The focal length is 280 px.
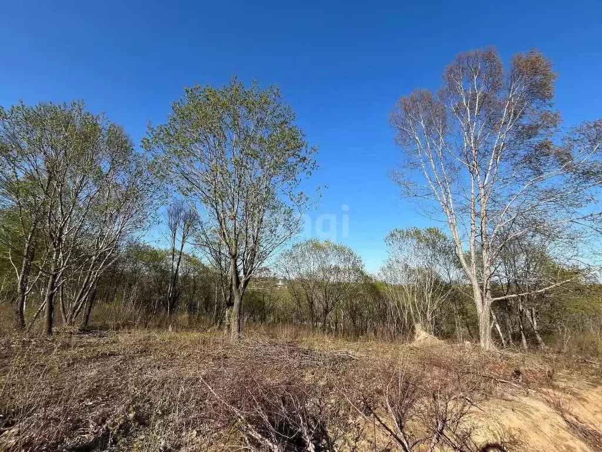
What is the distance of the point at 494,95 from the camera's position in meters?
10.6

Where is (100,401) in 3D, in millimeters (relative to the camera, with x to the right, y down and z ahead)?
(-3151, 2762, 4387)

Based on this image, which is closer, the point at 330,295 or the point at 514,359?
the point at 514,359

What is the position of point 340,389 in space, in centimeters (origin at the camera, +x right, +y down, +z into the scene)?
(69, 283, 481)

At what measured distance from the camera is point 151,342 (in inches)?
353

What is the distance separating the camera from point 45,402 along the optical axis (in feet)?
13.1

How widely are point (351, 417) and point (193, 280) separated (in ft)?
85.7

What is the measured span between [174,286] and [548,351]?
2257 centimetres

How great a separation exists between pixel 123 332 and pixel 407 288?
18078 mm

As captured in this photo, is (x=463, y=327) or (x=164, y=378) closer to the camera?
(x=164, y=378)

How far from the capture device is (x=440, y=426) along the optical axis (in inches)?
146

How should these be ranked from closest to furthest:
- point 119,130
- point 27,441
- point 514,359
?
point 27,441, point 514,359, point 119,130

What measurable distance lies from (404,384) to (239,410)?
293cm

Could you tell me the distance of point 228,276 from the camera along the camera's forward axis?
1719 cm

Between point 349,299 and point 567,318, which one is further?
point 349,299

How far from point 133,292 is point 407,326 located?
2177 centimetres

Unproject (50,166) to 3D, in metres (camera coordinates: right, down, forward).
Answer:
(-8.88, -2.12, 9.89)

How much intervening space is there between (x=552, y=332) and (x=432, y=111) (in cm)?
1872

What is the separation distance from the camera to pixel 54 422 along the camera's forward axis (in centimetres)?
357

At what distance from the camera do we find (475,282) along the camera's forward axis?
10.1 metres

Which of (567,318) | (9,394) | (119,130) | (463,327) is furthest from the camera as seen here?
(463,327)

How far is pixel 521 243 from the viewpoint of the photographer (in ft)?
47.1

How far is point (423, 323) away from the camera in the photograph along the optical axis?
20.7 metres
